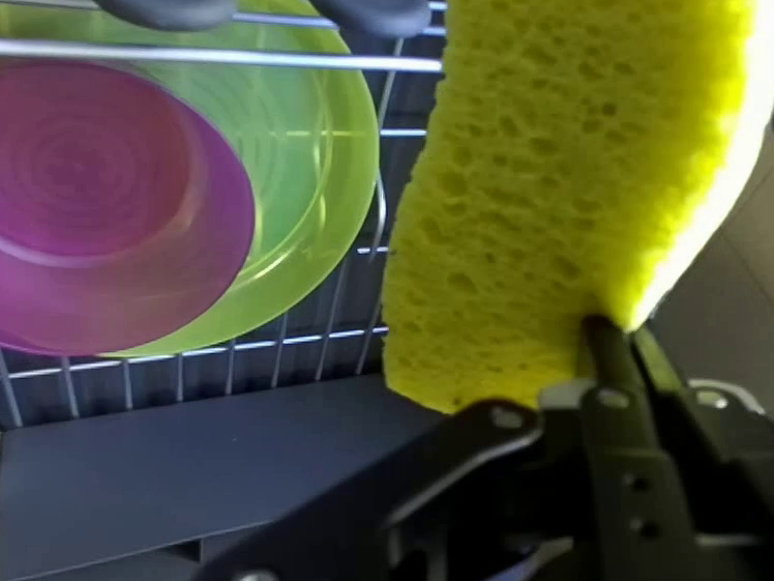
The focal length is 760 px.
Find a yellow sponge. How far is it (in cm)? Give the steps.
Position in the image: (575, 143)
Opposite edges: (426, 140), (742, 191)
Apparent size = sqrt((742 - 426)**2 + (191 - 140)**2) = 320 px
Real size ~ 6.4 cm
Distance = focal length * real size / apparent size = 760 * 6.4 / 320 = 15.2 cm
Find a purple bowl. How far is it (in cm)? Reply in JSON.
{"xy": [68, 215], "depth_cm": 31.0}
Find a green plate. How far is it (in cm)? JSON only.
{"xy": [317, 174], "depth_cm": 36.7}
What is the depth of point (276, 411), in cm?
50.7
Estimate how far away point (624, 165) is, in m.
0.14
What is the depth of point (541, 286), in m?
0.16
